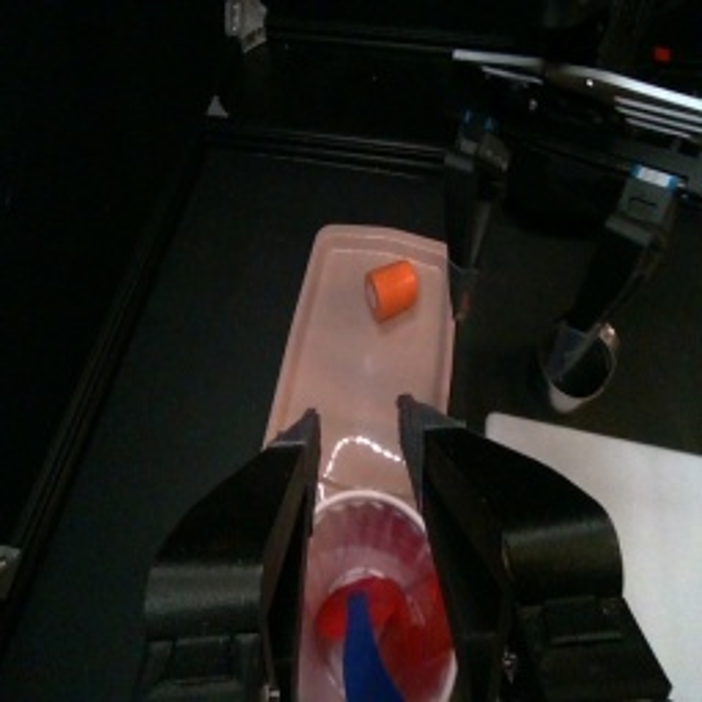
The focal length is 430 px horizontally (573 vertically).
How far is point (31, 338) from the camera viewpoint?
1.096 feet

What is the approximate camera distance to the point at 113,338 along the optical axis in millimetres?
402

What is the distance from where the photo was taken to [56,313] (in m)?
0.35

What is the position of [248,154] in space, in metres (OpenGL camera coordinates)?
(-0.118, 0.171, -0.490)

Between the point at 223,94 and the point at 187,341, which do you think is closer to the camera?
the point at 187,341

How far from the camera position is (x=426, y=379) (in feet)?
1.25

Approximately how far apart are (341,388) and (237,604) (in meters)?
0.31

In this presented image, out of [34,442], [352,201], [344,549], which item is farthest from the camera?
[352,201]

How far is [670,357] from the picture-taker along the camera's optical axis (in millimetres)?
376

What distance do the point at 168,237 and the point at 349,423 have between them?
251mm

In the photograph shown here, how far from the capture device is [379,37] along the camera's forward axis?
539 mm

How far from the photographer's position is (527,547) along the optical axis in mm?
71

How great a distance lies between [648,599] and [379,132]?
1.334 ft

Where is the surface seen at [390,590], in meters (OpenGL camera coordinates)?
(0.026, -0.119, -0.286)

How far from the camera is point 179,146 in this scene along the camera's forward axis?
0.49m

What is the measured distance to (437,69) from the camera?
0.52 meters

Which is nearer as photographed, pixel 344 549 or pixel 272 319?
pixel 344 549

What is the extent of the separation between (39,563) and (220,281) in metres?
0.23

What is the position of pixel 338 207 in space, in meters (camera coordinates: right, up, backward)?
(-0.014, 0.118, -0.457)

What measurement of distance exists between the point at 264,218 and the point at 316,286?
90 millimetres

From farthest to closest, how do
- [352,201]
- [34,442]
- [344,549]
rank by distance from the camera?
[352,201] > [34,442] > [344,549]

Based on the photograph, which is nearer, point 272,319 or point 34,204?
point 34,204

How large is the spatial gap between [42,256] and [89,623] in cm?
21.6
